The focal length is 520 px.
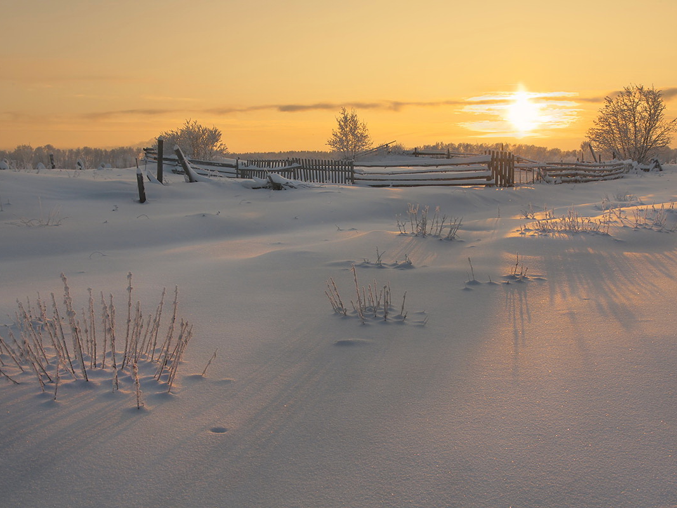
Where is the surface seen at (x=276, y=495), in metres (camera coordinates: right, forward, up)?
(-0.26, 2.24, -1.03)

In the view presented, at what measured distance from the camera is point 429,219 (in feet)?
38.2

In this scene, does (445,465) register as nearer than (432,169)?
Yes

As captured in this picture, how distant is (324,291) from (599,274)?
3.13m

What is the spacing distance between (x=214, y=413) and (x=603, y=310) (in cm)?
352

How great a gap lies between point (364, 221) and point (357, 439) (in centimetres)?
909

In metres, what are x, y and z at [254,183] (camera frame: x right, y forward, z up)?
(-2.53, 15.91, 2.13)

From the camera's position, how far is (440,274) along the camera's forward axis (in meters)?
5.90

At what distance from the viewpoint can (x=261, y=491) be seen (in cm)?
226

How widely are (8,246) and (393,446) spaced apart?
306 inches

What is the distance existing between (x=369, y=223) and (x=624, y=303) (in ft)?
22.6

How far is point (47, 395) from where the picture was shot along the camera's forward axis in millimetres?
3066

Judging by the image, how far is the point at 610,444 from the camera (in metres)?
2.54

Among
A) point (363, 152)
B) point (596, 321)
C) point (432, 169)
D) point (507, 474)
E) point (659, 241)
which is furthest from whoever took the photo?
point (363, 152)

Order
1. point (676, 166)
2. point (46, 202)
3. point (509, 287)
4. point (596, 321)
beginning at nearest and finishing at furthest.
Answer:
point (596, 321)
point (509, 287)
point (46, 202)
point (676, 166)

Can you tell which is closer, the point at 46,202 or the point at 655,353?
the point at 655,353

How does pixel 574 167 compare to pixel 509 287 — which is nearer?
pixel 509 287

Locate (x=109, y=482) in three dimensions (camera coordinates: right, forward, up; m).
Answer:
(-1.01, 2.32, -1.01)

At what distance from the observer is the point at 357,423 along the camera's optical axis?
279 centimetres

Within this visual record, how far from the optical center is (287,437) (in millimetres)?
2671

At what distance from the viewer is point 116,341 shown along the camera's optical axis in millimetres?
3968

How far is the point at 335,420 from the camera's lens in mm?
2837

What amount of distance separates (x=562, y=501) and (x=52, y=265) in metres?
6.82
